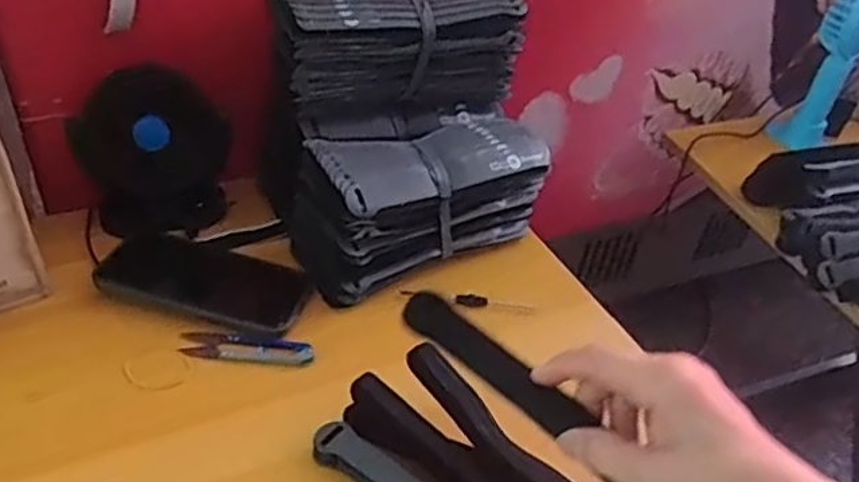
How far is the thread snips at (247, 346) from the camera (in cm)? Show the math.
Endpoints: (181, 337), (313, 349)
True span ≈ 10.1 cm
Apparent span = √((313 − 181)² + (349 − 337)²) = 133 px
Focal length ≈ 760 px
Depth = focal length × true span / apparent span = 760 × 10.1 / 133 = 57.7 cm
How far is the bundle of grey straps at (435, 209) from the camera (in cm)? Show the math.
Endpoints: (286, 220), (548, 172)
True span ≈ 23.1 cm
Apparent span = √((548 − 286)² + (220 − 172)²) = 266 px
Depth = focal length × true span / apparent span = 760 × 23.1 / 266 = 66.0 cm
